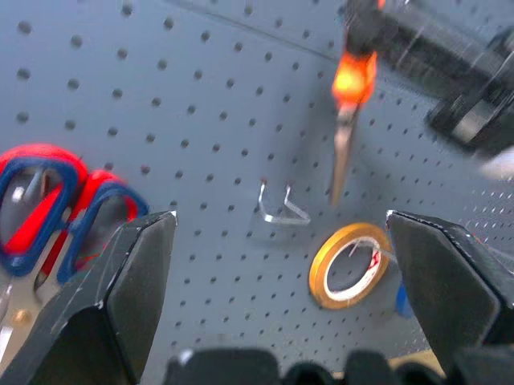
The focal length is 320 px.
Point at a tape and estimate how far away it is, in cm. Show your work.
Position in the image: (356, 233)
Edges: (315, 299), (383, 231)
Span in the image = √((383 - 315)² + (299 - 231)²) = 96 px
Physical span ≈ 10.5 cm
Distance from the camera = focal length × physical span / span in the image = 320 × 10.5 / 96 = 35.0 cm
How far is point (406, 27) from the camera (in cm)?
12.9
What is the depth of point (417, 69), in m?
0.139
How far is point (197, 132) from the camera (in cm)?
22.8
